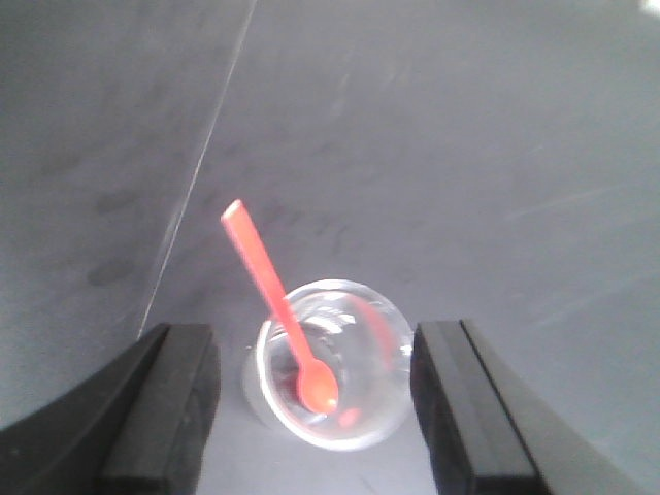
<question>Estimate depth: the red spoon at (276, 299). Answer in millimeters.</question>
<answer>195 mm</answer>
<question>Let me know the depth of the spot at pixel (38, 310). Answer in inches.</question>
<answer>9 in</answer>
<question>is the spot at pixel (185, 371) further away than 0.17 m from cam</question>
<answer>no</answer>
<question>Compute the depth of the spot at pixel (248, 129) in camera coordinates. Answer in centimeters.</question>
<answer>30 cm</answer>
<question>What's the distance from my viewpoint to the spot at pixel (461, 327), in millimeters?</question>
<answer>107 mm</answer>
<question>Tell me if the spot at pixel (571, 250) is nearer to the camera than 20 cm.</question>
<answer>no</answer>
